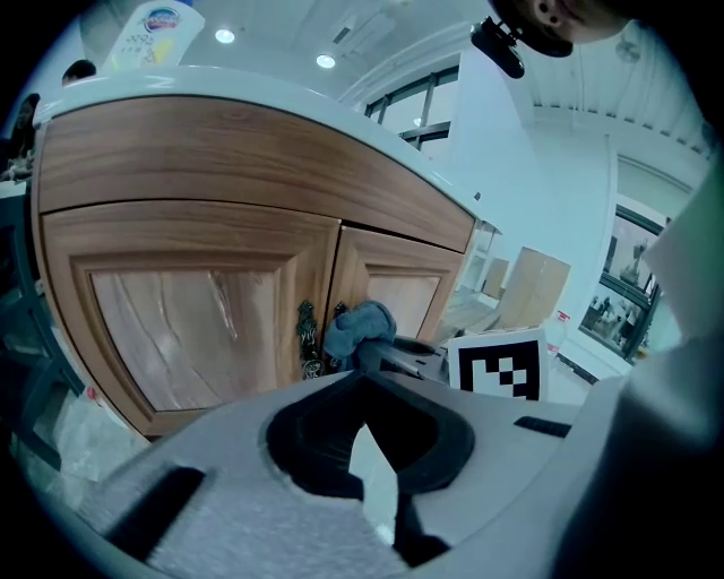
* **viewer distance to the surface at (320,317) (centimetres):** 18
* **which farther the surface at (399,193) or the surface at (251,212):** surface at (399,193)
* **line length the surface at (471,323) to the surface at (279,295) (centimetres):** 147
* **the surface at (279,295) observed depth (centimetres):** 15
* **3D dist the surface at (251,212) to the surface at (399,193) (centimetres):** 14
* **estimated depth of the surface at (471,323) (centimetres):** 122
* **sensor-to-surface at (384,363) distance (centimetres):** 16
* **lens-to-surface at (511,201) distance (centimetres):** 159
